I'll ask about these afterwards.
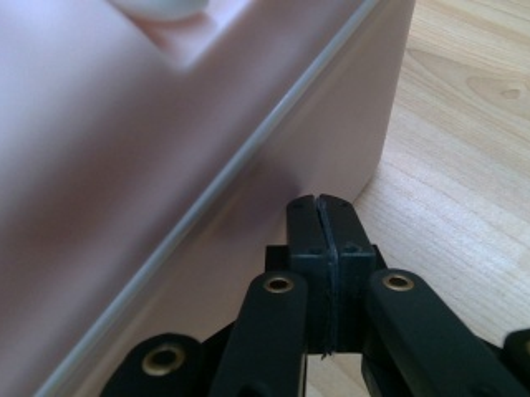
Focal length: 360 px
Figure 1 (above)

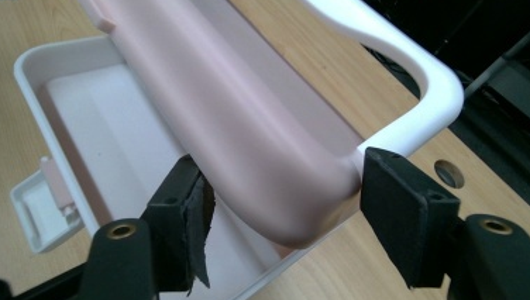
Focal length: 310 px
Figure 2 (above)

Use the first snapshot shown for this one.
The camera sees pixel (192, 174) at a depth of 8cm.
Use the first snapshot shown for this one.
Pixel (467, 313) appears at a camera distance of 15cm.
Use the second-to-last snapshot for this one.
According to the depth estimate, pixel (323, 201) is 10cm from the camera.
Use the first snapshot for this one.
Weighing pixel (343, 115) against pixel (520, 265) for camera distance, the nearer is pixel (343, 115).
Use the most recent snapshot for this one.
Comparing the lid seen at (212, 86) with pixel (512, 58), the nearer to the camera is the lid seen at (212, 86).
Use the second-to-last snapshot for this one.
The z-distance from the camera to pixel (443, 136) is 19cm.
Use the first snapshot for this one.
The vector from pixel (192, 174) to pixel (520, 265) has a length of 16cm.
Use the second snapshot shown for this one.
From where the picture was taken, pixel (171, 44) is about 9cm away.
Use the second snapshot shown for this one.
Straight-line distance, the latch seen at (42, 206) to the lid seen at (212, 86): 16cm.
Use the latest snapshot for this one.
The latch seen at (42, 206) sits 18cm from the camera.
